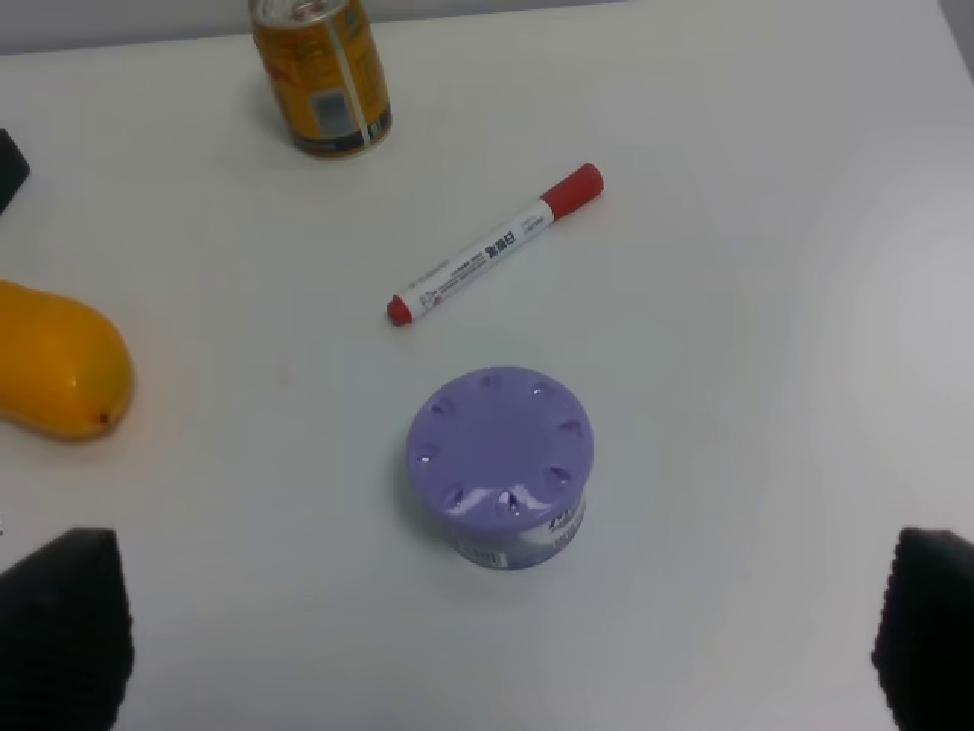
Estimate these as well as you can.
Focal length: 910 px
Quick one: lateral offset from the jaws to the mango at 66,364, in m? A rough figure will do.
0.19 m left
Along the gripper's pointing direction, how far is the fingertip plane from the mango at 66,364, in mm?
290 mm
